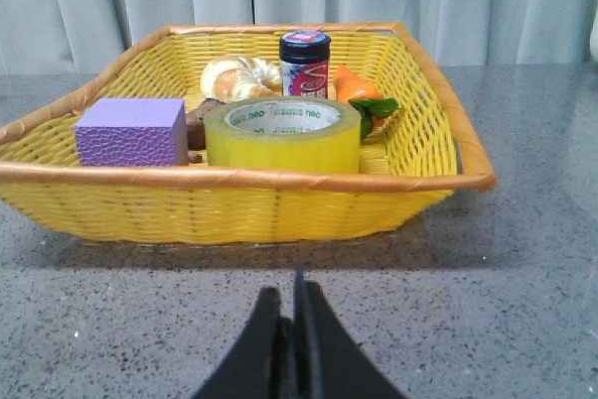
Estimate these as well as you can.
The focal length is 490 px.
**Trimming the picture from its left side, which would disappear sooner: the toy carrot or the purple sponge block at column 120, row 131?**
the purple sponge block

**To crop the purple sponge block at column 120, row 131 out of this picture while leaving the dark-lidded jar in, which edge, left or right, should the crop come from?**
left

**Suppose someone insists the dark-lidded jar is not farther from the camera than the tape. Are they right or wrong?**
wrong

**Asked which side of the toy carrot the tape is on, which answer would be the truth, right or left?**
left

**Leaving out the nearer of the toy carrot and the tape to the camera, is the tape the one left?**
no

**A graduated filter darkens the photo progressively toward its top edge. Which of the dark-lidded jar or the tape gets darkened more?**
the dark-lidded jar

